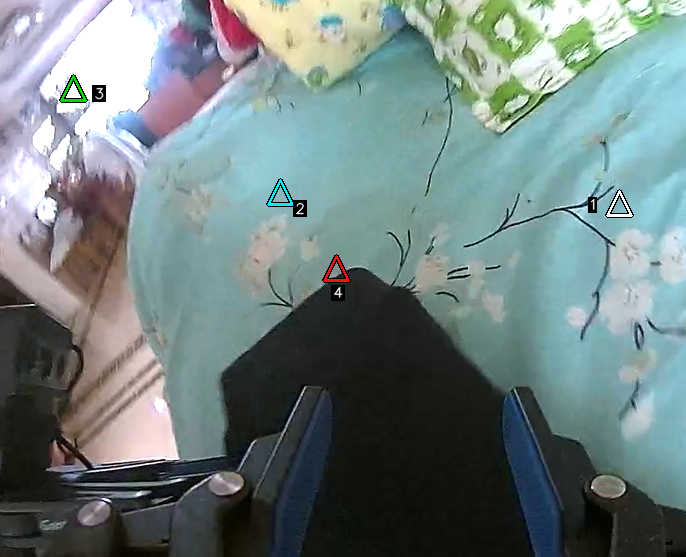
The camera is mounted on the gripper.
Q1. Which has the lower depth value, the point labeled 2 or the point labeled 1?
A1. The point labeled 1.

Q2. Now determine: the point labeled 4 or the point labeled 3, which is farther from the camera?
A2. The point labeled 3.

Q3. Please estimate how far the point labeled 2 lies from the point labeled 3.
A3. 459.8cm.

